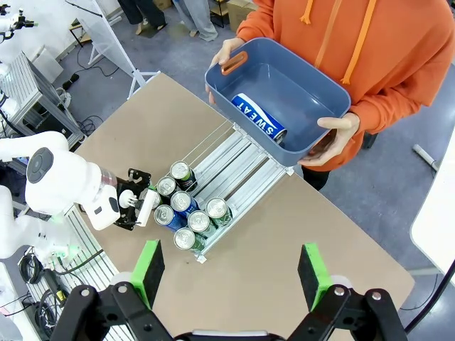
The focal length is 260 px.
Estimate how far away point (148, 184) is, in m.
0.62
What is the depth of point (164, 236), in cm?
73.4
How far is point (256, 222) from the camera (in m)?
0.71
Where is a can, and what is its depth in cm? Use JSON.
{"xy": [274, 134], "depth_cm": 55.1}
